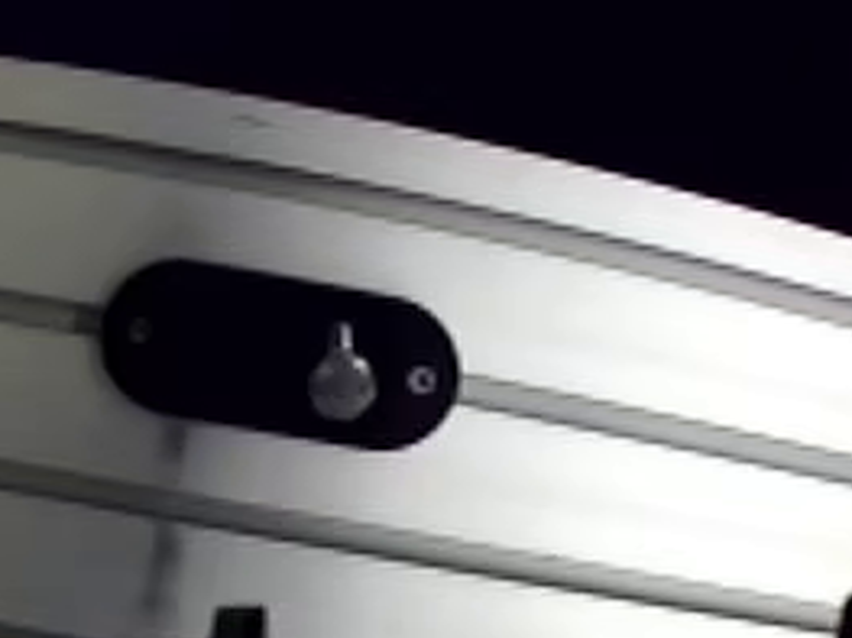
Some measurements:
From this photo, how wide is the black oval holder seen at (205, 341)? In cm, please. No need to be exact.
My estimate is 4 centimetres.
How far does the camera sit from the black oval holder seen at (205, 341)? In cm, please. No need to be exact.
35 centimetres, roughly.
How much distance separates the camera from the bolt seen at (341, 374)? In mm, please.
Roughly 314 millimetres.
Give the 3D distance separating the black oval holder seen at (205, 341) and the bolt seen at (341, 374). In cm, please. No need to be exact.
That's roughly 6 centimetres.
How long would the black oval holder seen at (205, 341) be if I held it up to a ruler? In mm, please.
It's 105 millimetres long.
